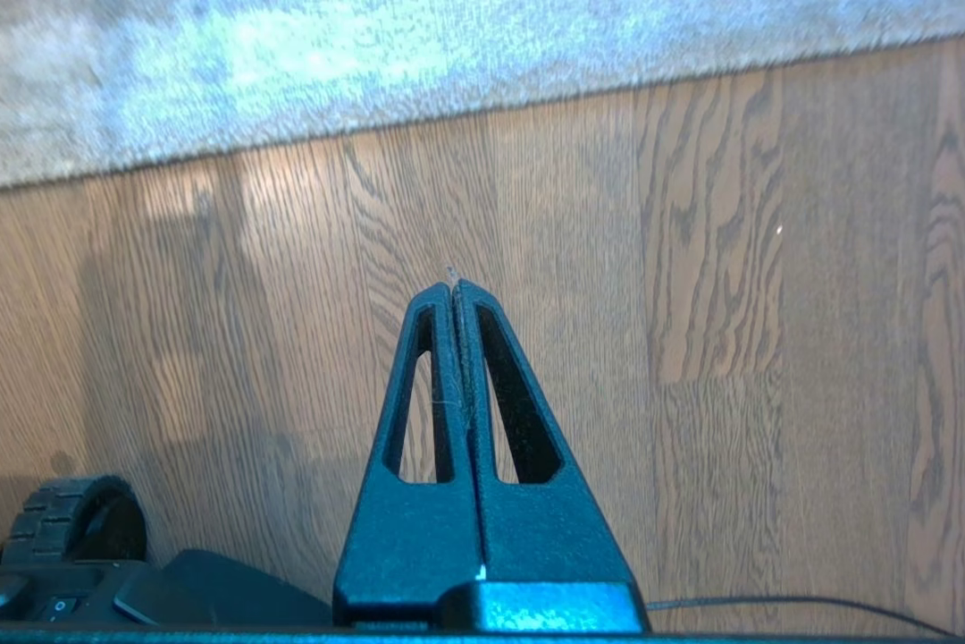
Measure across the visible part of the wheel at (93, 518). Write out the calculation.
True span ≈ 11.3 cm
Opposite edges: (14, 522), (143, 517)
Span in pixels = √((143 − 14)² + (522 − 517)²) = 129 px
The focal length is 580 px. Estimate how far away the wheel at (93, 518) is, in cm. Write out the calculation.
Distance from the camera = focal length × true span ÷ span in pixels = 580 × 11.3 ÷ 129 = 50.8 cm
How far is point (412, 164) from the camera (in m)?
0.503
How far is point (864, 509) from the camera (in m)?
0.569
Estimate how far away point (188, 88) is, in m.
0.484
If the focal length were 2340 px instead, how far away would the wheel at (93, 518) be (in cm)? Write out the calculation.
Distance from the camera = focal length × true span ÷ span in pixels = 2340 × 11.3 ÷ 129 = 205.0 cm
